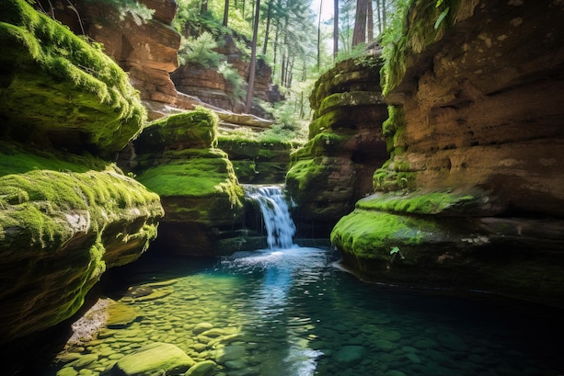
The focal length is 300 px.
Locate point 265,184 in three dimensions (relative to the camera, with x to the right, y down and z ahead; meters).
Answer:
(-0.85, -0.19, 15.28)

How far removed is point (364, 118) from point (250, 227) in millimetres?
6422

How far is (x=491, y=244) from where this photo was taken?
16.9ft

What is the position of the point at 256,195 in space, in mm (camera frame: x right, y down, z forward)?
(-1078, 305, 12510)

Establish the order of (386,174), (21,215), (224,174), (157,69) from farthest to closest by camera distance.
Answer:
(157,69) > (224,174) > (386,174) > (21,215)

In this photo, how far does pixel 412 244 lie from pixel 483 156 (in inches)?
86.0

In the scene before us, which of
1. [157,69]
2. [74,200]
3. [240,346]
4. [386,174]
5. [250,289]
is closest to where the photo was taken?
[74,200]

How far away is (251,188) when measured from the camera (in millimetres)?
13221

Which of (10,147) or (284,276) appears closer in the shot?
(10,147)

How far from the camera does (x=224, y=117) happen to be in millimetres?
21208

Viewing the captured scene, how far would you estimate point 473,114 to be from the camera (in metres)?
5.90

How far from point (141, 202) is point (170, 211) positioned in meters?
3.59

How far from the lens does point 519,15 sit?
395cm

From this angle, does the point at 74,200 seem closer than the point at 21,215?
No

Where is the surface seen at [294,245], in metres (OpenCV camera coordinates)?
(0.51, 2.30, 11.87)

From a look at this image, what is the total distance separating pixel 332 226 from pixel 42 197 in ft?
35.4

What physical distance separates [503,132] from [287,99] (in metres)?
28.2

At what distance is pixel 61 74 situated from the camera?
12.3ft

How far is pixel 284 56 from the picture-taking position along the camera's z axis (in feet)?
126

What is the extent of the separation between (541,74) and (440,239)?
9.98ft

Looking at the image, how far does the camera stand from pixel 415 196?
266 inches

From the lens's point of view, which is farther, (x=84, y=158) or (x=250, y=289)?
(x=250, y=289)

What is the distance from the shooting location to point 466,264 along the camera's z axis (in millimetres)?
5480
